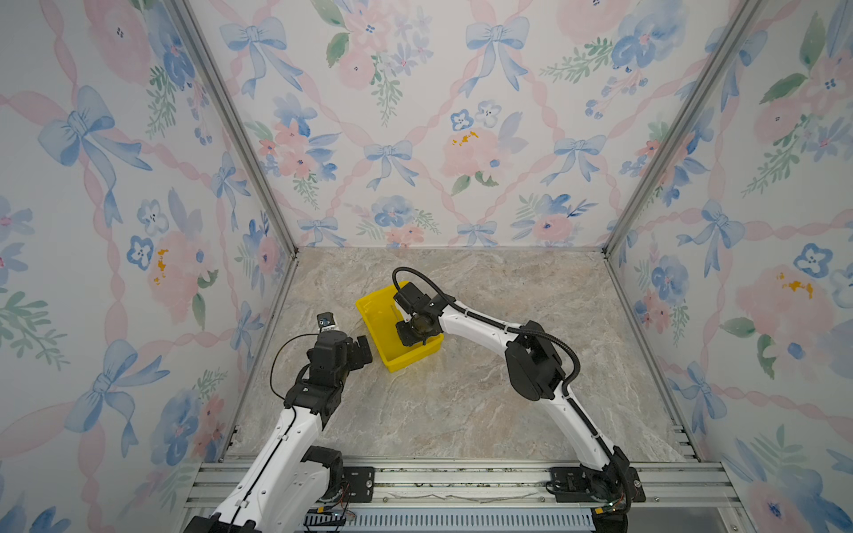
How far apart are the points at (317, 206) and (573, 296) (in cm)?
90.6
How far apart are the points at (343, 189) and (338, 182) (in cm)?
2.7
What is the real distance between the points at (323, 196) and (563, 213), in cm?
81.2
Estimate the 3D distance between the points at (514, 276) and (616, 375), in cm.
42.9
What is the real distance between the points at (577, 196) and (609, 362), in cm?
53.4
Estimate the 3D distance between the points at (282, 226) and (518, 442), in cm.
100.2
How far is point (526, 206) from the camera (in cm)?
112.3
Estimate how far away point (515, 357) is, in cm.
57.9
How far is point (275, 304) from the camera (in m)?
1.134
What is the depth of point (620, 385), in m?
0.907
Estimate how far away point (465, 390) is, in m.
0.899
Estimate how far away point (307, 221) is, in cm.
117.3
